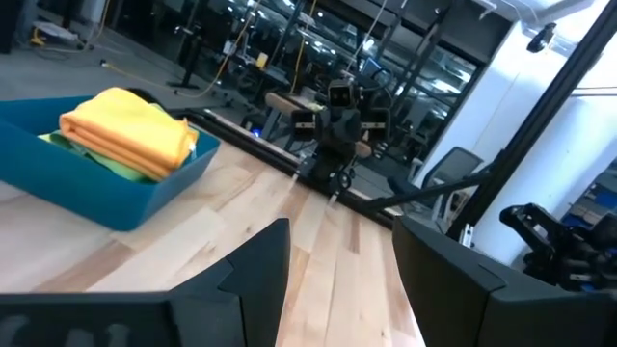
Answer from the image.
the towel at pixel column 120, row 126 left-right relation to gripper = Left.
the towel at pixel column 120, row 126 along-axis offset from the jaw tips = 25.8 cm.
